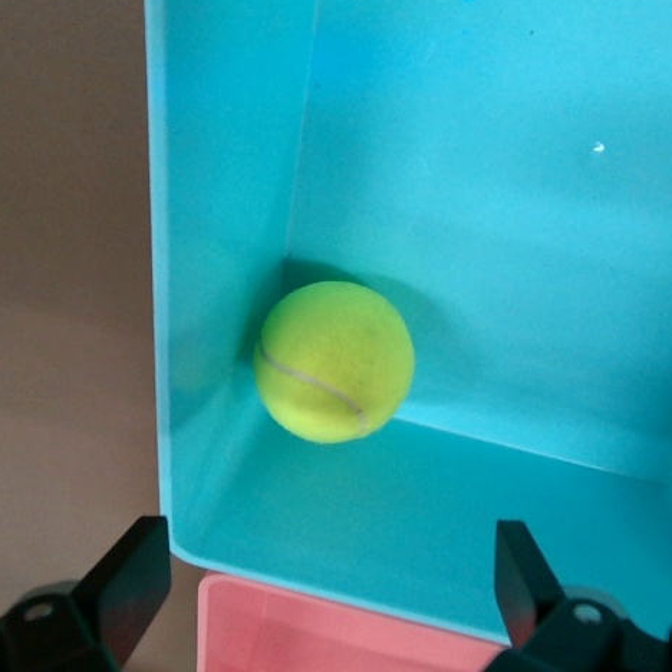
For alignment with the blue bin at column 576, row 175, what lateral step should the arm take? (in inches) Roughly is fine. Right by 4in.
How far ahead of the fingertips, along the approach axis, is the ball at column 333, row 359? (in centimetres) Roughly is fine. 5cm.
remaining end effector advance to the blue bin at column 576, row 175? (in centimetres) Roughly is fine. 6cm.
